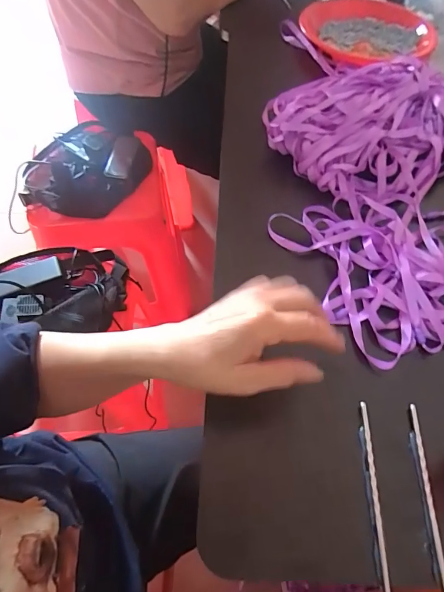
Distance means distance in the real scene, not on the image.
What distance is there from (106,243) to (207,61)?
0.514 meters

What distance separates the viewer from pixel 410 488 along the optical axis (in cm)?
33.2

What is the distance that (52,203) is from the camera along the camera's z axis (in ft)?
2.710

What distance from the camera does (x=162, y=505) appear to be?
47.5 centimetres

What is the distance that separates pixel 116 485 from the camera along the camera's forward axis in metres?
0.482

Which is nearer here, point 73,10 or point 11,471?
point 11,471

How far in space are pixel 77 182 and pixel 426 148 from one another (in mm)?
677

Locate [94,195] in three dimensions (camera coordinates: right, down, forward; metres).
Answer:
(-0.277, -0.219, 0.854)

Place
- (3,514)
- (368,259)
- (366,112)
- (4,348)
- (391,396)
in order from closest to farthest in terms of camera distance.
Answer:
1. (3,514)
2. (4,348)
3. (391,396)
4. (368,259)
5. (366,112)

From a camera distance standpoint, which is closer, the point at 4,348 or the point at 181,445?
the point at 4,348

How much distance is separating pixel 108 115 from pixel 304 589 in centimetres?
126.9

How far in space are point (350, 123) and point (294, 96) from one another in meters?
0.086

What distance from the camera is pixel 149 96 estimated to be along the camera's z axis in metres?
0.950

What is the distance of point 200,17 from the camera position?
796 mm

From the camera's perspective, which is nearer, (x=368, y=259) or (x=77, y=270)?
(x=368, y=259)

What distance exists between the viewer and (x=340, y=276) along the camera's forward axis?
17.12 inches

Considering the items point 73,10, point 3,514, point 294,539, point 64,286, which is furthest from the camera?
point 73,10

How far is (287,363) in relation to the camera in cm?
29.0

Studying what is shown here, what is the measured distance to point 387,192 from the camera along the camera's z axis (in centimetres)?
51.3

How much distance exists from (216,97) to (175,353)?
0.845 meters

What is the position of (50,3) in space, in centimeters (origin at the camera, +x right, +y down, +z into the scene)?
(-37.1, -63.3, 86.6)

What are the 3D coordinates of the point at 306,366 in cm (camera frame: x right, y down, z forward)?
(6.5, 5.5, 29.3)

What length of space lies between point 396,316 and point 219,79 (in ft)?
2.536
